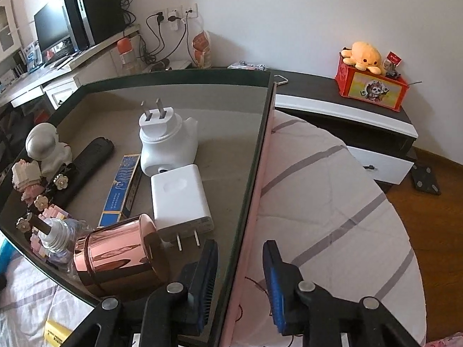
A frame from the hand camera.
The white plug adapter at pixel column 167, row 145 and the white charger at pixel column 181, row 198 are 5 centimetres apart.
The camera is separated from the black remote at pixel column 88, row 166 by 19 centimetres.
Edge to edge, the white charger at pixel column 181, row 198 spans 4 centimetres.
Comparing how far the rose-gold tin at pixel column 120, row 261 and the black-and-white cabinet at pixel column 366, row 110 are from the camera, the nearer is the rose-gold tin.
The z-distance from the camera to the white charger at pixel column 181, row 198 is 15 centimetres.
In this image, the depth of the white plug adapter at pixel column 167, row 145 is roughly 16 centimetres.
